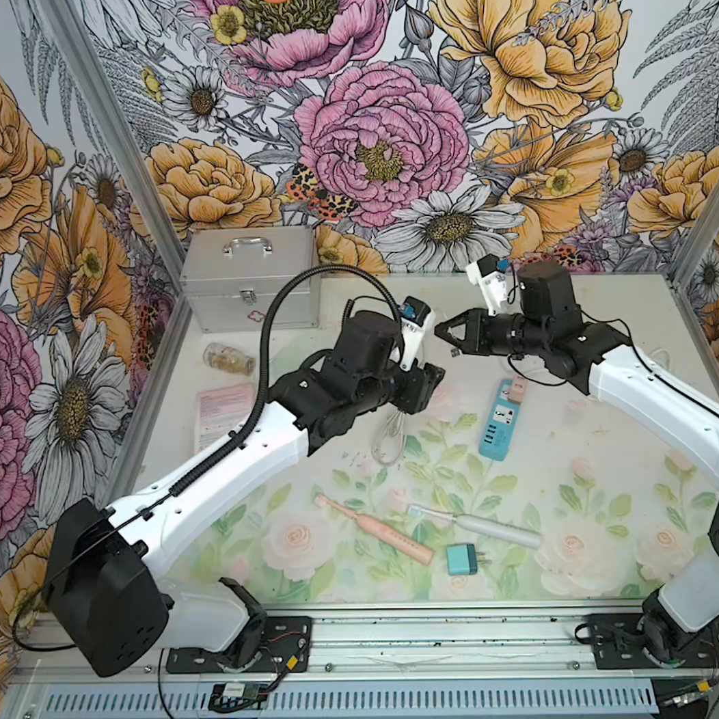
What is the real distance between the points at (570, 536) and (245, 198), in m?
0.91
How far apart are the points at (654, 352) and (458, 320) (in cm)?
54.6
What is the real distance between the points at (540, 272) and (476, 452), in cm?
42.4
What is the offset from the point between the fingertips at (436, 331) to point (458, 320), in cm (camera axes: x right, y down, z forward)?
3.1, -1.7, -3.7
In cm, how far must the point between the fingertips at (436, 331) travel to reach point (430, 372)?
12.4
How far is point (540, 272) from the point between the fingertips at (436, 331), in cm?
21.3
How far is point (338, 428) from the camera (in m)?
0.57
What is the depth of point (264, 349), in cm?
57.9
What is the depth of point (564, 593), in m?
0.80
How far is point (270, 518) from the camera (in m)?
0.88
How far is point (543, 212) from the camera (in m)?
1.14
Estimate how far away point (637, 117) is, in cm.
97.6
